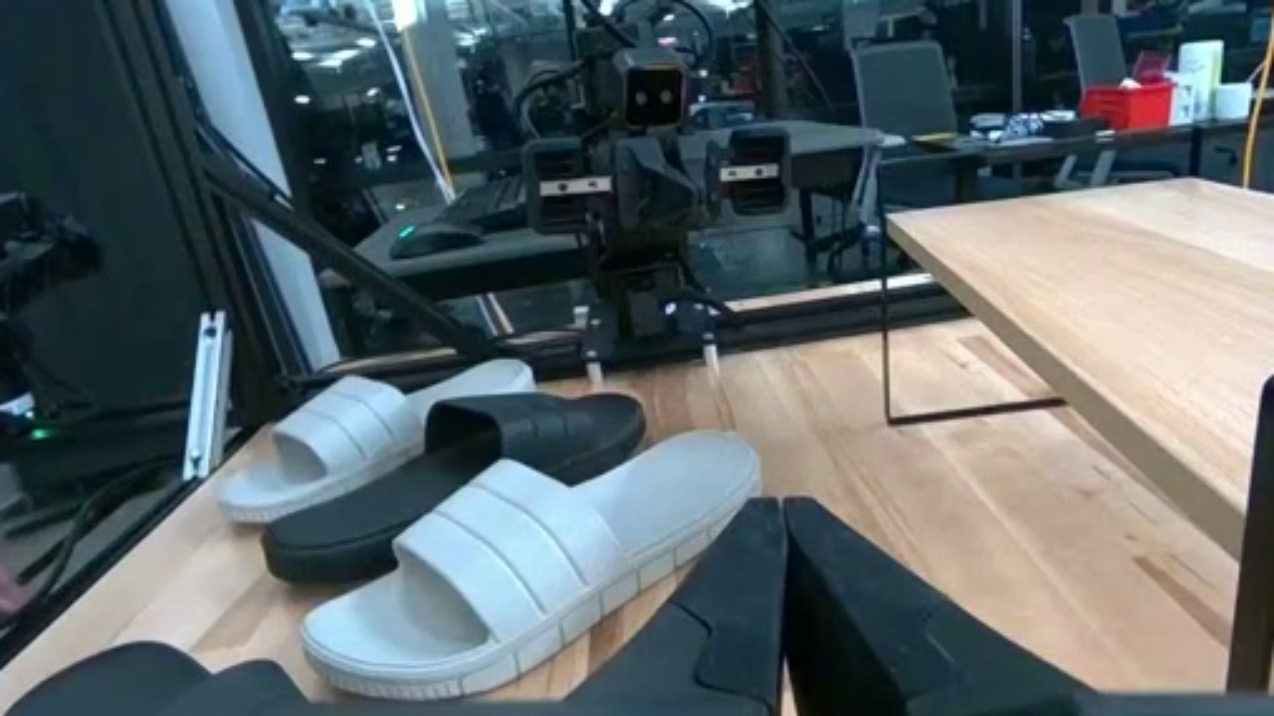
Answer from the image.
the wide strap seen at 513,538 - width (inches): 2.8
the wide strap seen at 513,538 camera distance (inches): 14.9
